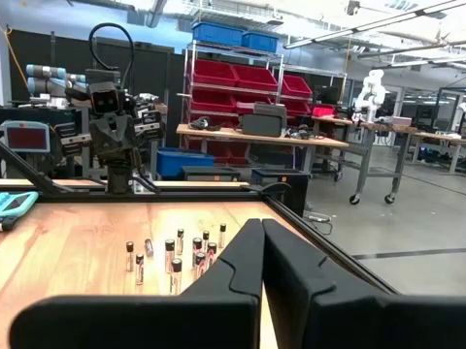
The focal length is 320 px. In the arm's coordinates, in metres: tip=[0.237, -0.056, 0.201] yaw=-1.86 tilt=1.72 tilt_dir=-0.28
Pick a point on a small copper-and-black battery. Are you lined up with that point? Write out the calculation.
Small copper-and-black battery: at (181, 231)
Going straight down, the gripper lands: below the image
Gap right in the image ≈ -0.077 m
Gap up in the image ≈ 0.361 m
Image right, in the arm's axes = (cos(yaw), sin(yaw)) = (cos(-1.86), sin(-1.86)) = (-0.285, -0.958)
Image up, in the arm's axes = (-sin(yaw), cos(yaw)) = (0.958, -0.285)
Move = gap right × image right + gap up × image up = -0.077 × (-0.285, -0.958) + 0.361 × (0.958, -0.285) = (0.368, -0.029) m
Target = tip + move = (0.237, -0.056) + (0.368, -0.029) = (0.605, -0.085) m
Length of the move = √(0.368² + (-0.029)²) = 0.369 m
Lined up (within 0.02 m)? 0.369 ≥ 0.02, so no
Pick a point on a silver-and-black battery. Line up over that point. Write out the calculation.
Silver-and-black battery: at (176, 263)
Going straight down, the gripper lands: below the image
Gap right in the image ≈ -0.066 m
Gap up in the image ≈ 0.251 m
Image right, in the arm's axes = (cos(yaw), sin(yaw)) = (cos(-1.86), sin(-1.86)) = (-0.285, -0.958)
Image up, in the arm's axes = (-sin(yaw), cos(yaw)) = (0.958, -0.285)
Move = gap right × image right + gap up × image up = -0.066 × (-0.285, -0.958) + 0.251 × (0.958, -0.285) = (0.259, -0.008) m
Target = tip + move = (0.237, -0.056) + (0.259, -0.008) = (0.496, -0.064) m
Length of the move = √(0.259² + (-0.008)²) = 0.259 m
Lined up to begin with (within 0.02 m)? 0.259 ≥ 0.02, so no
